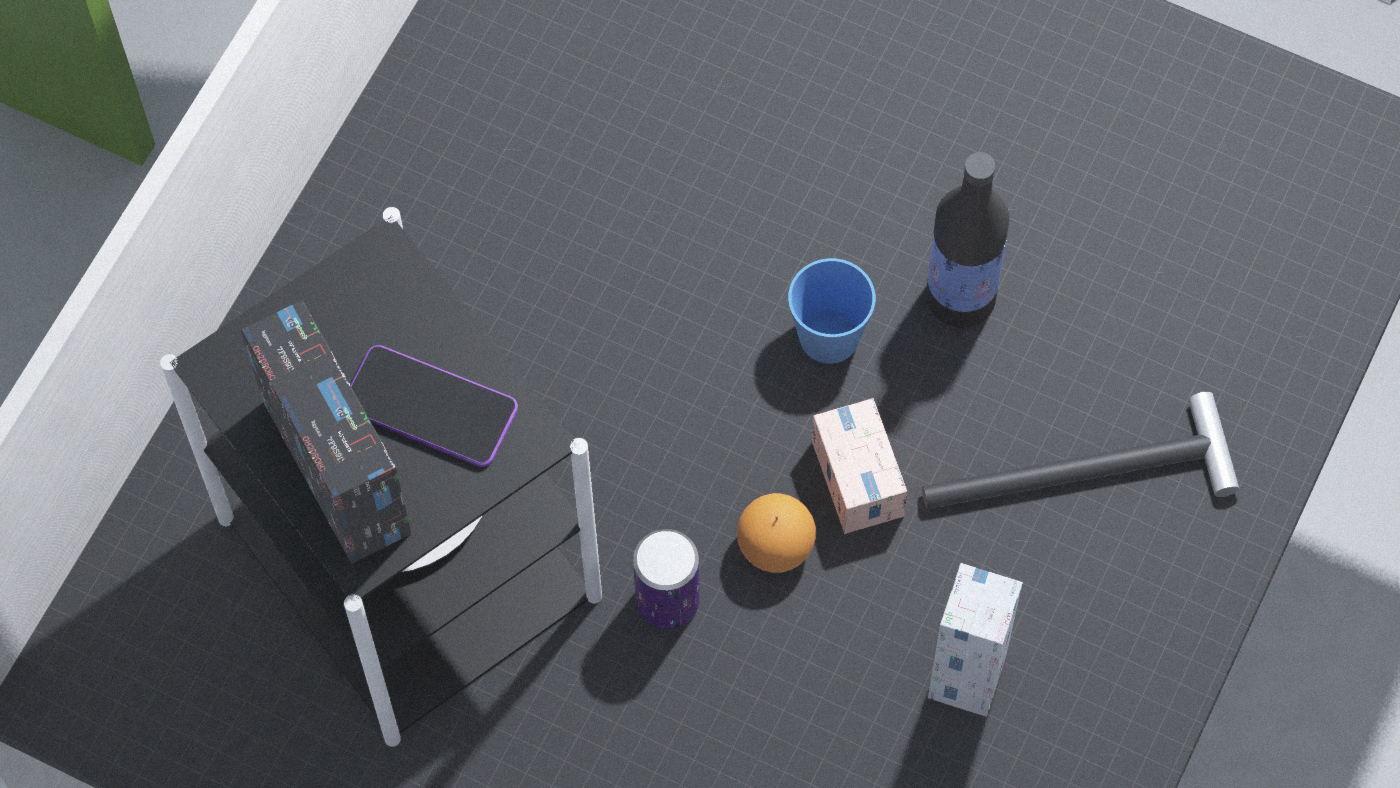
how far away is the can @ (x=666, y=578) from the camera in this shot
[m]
about 3.38 m

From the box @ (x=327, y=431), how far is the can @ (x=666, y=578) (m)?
about 0.52 m

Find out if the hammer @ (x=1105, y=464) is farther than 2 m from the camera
yes

